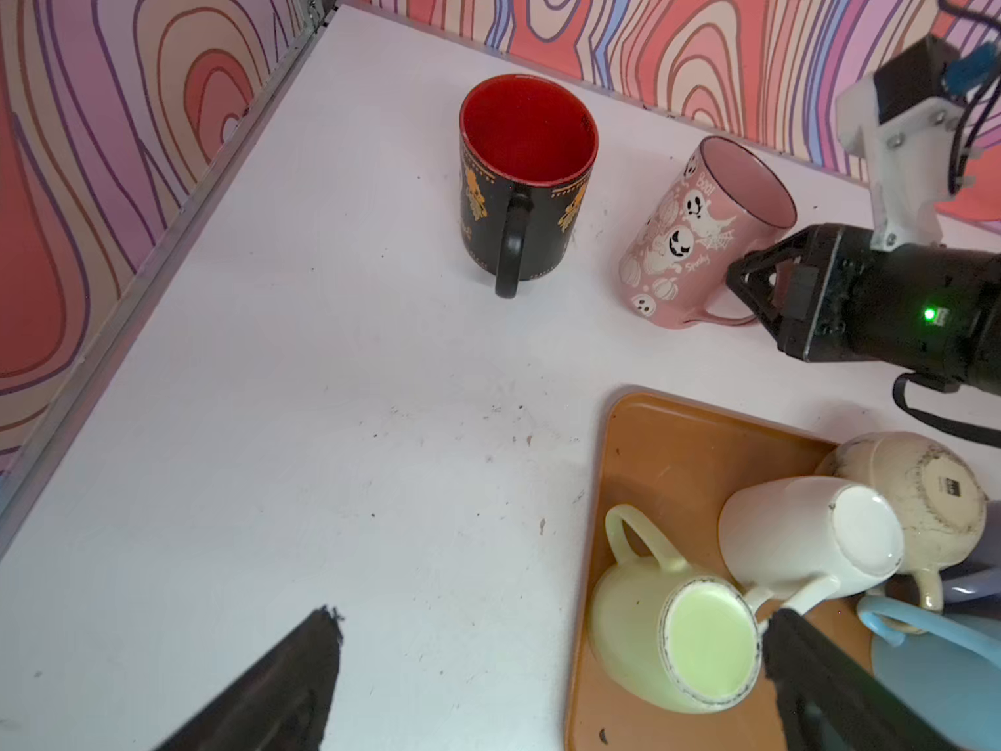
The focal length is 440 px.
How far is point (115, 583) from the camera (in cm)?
27.4
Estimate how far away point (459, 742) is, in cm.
27.9
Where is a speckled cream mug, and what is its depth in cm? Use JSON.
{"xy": [922, 477], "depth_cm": 31.0}
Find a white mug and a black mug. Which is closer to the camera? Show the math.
White mug: at (808, 532), depth ~ 28.0 cm
Black mug: at (528, 129), depth ~ 37.1 cm
Comparison: 28.0 < 37.1
Closer to the camera: white mug
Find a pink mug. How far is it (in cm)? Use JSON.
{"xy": [725, 211], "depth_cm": 29.6}
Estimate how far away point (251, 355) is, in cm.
33.8
